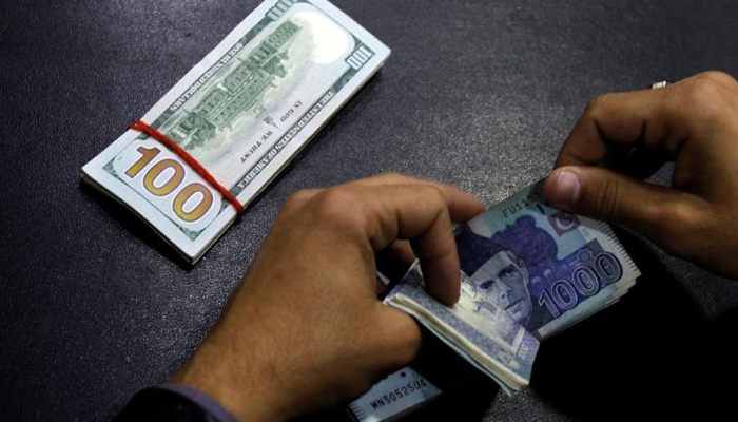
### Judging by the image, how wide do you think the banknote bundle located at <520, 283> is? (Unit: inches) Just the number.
2.4

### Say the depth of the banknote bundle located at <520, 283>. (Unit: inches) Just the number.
19.4

